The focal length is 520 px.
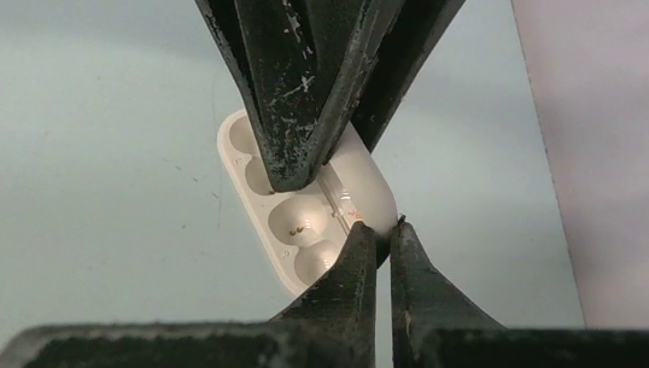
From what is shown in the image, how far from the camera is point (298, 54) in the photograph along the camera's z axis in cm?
13.1

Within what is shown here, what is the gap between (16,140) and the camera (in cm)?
37.5

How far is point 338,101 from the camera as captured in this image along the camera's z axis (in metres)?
0.128

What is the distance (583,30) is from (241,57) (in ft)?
1.876

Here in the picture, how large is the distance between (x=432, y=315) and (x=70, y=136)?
1.212 feet

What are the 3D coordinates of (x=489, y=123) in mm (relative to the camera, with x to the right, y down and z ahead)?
(192, -70, 586)

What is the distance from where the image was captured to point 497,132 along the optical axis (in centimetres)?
58.6

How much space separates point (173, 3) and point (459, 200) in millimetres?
326

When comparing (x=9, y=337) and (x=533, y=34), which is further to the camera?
(x=533, y=34)

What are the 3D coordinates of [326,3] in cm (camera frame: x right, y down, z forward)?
(0.1, -4.2, 12.1)

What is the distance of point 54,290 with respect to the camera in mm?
352

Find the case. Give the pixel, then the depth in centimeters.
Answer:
(293, 215), 15.1 centimeters

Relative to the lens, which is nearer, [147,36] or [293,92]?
[293,92]

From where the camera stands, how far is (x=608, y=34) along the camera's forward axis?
21.60 inches

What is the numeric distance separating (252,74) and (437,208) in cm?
39.7

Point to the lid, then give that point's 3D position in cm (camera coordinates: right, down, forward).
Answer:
(368, 191), at (1.2, 0.2, 13.8)

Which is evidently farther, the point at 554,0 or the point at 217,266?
the point at 554,0

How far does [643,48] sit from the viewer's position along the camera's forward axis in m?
0.505

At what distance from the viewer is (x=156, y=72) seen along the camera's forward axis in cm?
43.6
